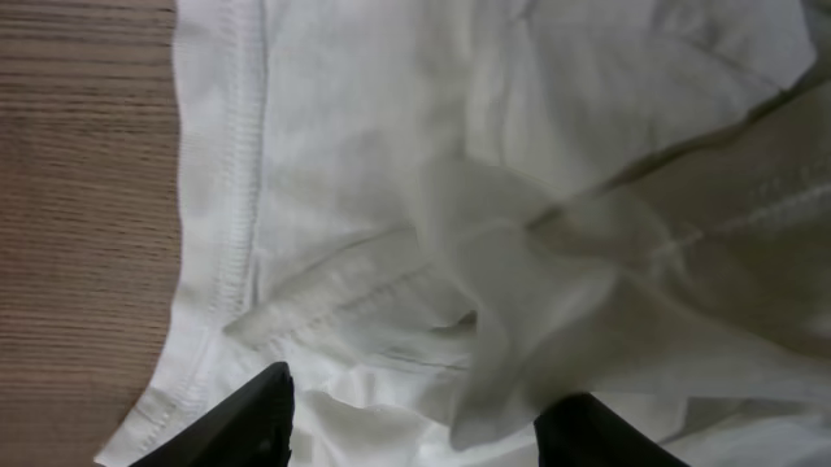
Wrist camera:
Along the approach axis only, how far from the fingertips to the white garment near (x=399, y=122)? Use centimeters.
About 3.8 cm.
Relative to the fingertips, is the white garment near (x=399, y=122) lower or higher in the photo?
Higher.
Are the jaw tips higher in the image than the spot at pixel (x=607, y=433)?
Yes.
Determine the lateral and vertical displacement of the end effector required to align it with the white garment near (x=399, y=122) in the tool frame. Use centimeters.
Left: 0.4 cm, then up: 5.1 cm.
